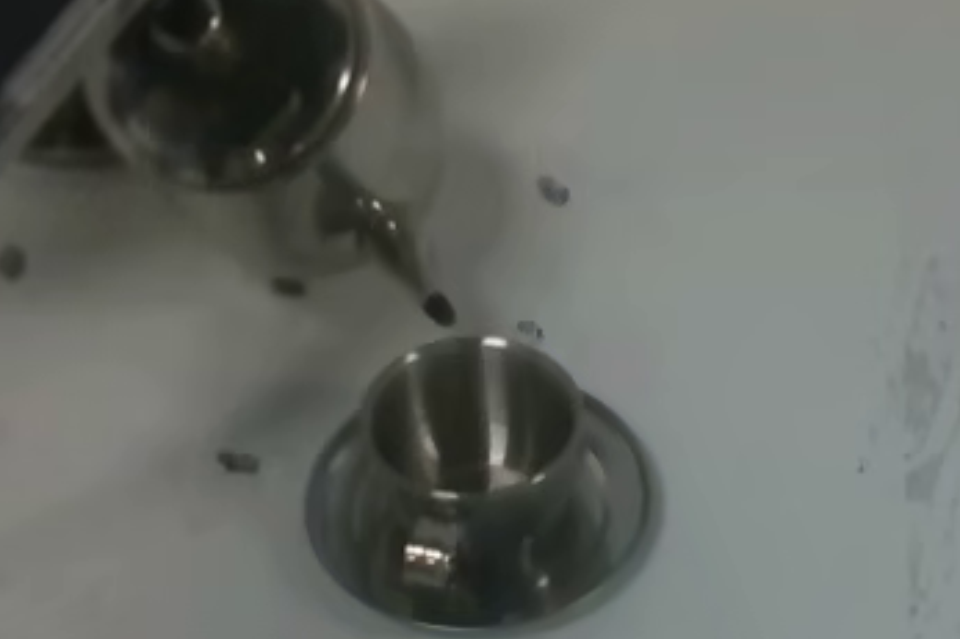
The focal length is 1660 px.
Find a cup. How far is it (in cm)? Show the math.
Pixel: (474, 419)
Edge pixels: (471, 338), (471, 593)
Size in pixels = 593 - 338 = 255 px
Physical size ~ 7.2 cm
Distance from the camera = focal length * physical size / size in pixels = 1660 * 7.2 / 255 = 46.9 cm
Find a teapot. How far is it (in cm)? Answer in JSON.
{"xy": [258, 95], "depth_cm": 38.5}
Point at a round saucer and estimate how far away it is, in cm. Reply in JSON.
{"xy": [598, 535], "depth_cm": 45.2}
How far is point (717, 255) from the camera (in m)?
0.543
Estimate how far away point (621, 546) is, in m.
0.455
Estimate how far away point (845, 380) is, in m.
0.509
